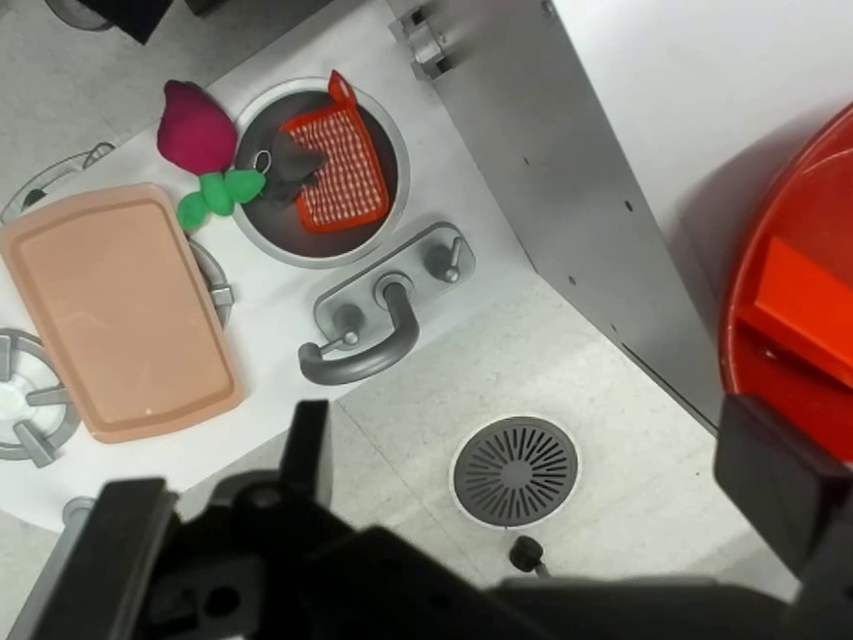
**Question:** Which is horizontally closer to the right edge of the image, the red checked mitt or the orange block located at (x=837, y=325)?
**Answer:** The orange block

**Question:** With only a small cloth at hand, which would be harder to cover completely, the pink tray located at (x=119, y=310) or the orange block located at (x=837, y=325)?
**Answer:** The pink tray

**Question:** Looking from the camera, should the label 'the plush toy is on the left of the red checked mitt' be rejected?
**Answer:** No

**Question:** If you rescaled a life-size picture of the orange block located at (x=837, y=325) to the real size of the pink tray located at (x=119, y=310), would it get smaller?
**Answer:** No

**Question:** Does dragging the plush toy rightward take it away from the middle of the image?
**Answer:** No

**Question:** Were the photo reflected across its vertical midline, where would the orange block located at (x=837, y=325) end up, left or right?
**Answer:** Left

